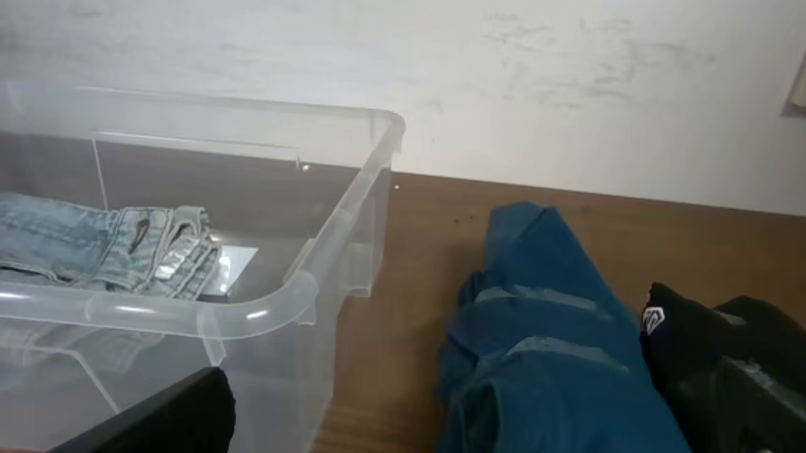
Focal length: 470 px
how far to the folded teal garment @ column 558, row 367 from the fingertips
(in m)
roughly 0.152 metres
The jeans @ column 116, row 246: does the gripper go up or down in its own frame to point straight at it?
down
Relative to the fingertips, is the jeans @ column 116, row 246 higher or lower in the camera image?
higher
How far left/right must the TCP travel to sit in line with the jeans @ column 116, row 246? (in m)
left 0.251 metres
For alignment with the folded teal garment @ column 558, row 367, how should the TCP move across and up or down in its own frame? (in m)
right 0.052 metres / down 0.091 metres
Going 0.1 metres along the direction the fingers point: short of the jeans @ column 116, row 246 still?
yes
